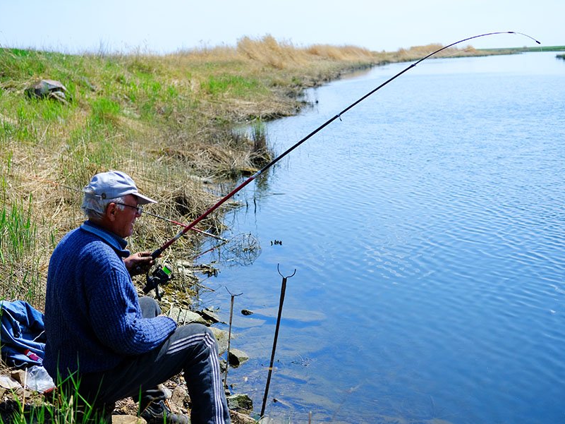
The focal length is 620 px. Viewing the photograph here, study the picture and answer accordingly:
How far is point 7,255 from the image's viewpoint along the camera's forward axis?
4179 millimetres

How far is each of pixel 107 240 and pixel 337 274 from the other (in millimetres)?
3974

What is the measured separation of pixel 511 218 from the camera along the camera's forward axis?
7.68 metres

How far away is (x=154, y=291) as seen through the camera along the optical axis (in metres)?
5.15

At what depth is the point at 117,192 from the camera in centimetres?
266

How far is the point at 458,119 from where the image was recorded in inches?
651

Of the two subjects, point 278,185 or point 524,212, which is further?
point 278,185

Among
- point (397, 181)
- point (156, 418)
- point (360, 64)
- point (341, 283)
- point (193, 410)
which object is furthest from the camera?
point (360, 64)

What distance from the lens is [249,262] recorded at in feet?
22.2

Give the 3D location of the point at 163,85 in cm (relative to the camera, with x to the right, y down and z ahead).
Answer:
(-314, -334, 1634)

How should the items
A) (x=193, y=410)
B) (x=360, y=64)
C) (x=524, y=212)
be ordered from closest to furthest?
(x=193, y=410), (x=524, y=212), (x=360, y=64)

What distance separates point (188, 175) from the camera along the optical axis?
8.36 metres

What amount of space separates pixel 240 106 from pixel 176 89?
6.03 feet

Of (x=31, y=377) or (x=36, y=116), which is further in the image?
(x=36, y=116)

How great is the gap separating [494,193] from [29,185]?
6.25 meters

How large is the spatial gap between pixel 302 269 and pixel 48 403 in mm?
3899

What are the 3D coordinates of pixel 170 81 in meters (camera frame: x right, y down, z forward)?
(-3.14, -3.66, 17.29)

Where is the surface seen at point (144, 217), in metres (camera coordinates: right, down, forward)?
(-1.38, 0.06, 6.19)

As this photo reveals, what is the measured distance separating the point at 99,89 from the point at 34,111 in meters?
5.06

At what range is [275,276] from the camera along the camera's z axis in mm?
6375

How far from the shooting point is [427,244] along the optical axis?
22.9ft

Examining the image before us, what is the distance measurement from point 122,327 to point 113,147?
5681 millimetres

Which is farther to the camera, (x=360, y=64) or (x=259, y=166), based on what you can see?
(x=360, y=64)
